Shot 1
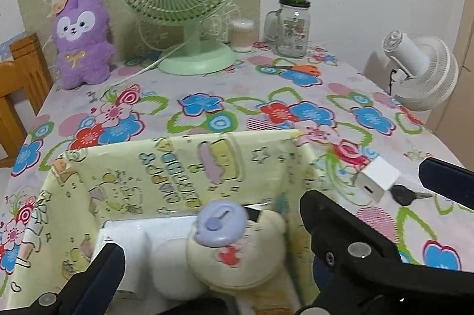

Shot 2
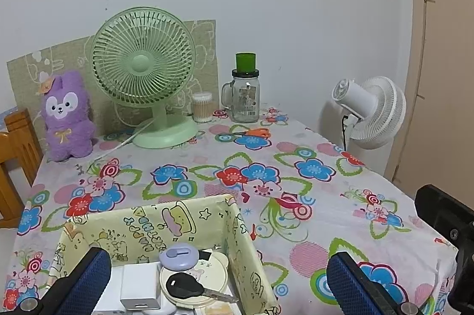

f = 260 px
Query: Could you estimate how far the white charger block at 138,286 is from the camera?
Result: Roughly 237 mm.
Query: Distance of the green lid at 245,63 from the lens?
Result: Roughly 610 mm.
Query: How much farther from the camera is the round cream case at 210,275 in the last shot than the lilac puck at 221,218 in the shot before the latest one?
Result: 72 mm.
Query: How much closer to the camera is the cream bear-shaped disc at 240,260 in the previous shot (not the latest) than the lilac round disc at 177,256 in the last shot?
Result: 96 mm.
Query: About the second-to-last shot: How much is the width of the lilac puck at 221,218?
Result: Roughly 37 mm.
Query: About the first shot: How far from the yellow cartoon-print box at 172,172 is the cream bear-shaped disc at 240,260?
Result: Roughly 84 mm.
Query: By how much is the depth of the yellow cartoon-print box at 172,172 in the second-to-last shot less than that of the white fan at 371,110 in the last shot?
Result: 582 mm.
